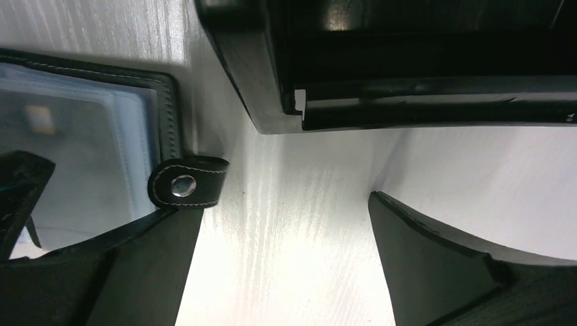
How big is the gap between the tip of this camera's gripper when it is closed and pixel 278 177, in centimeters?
1.1

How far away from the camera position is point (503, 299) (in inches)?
2.27

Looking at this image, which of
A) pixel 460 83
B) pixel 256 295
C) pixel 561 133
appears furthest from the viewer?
pixel 256 295

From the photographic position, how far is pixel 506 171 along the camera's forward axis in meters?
0.145

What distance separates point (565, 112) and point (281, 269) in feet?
0.501

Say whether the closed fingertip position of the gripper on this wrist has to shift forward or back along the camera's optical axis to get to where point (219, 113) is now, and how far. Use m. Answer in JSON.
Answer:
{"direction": "back", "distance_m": 0.022}

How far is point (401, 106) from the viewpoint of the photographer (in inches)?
3.46

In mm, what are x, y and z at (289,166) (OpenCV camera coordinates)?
(1, 1, 143)

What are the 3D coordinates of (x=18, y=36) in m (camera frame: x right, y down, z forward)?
(-0.102, -0.048, 0.111)

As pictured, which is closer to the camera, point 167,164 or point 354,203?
point 167,164

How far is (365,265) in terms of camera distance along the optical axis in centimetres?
18.2

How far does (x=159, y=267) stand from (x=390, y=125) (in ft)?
0.300

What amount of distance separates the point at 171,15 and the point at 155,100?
32 millimetres

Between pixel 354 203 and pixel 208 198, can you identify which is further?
pixel 354 203

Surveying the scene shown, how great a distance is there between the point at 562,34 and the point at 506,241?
0.393 ft

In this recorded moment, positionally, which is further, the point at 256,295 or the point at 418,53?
the point at 256,295

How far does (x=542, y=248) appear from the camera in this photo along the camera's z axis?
175 millimetres

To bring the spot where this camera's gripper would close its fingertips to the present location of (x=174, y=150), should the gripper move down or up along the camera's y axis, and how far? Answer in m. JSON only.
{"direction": "up", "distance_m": 0.023}

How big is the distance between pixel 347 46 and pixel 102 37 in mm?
93

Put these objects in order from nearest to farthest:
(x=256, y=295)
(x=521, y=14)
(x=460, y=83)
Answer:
1. (x=460, y=83)
2. (x=521, y=14)
3. (x=256, y=295)

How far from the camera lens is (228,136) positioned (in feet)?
0.439

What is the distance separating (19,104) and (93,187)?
4.1cm

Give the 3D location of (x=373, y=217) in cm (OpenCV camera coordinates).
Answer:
(4.2, 2.6, 14.3)

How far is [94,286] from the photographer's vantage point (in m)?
0.068

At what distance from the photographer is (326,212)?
0.159 metres

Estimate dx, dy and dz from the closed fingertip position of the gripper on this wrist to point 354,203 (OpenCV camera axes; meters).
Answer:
(0.037, 0.004, 0.006)

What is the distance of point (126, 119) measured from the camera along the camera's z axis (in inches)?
4.49
